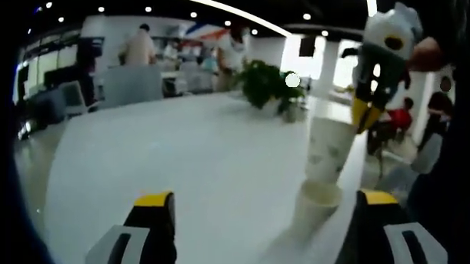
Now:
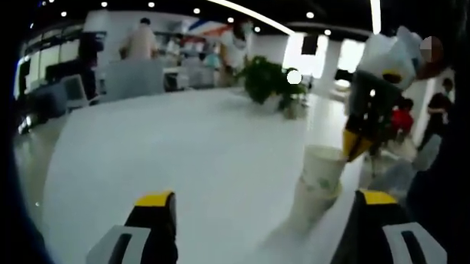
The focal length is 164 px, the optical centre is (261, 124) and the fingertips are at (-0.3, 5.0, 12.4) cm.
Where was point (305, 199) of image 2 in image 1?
[306, 208]
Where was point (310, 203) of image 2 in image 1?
[312, 209]
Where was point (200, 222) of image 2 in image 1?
[200, 227]
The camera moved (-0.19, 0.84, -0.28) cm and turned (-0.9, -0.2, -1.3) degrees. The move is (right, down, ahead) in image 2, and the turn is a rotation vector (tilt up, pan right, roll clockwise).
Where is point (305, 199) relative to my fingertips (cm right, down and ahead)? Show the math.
Same point in image 1: (306, 208)
Lens distortion: too large to triangulate
Depth ~ 21.9 cm
Right of the camera ~ 6.6 cm
Down from the camera ~ 11.2 cm
From the fingertips = (right, down, depth) - fingertips = (6.6, 11.2, 21.9) - (-0.3, 5.0, 12.4) = (6.9, 6.2, 9.5) cm
If I closed now, would that point be between the fingertips? no
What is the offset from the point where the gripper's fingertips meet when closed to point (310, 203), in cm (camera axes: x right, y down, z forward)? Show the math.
Same point in image 1: (312, 209)
Lens distortion: too large to triangulate
Depth ~ 21.5 cm
Right of the camera ~ 7.2 cm
Down from the camera ~ 11.6 cm
From the fingertips = (right, down, depth) - fingertips = (7.2, 11.6, 21.5) - (-0.3, 5.0, 12.4) = (7.5, 6.6, 9.1) cm
If I closed now, would that point be between the fingertips? no
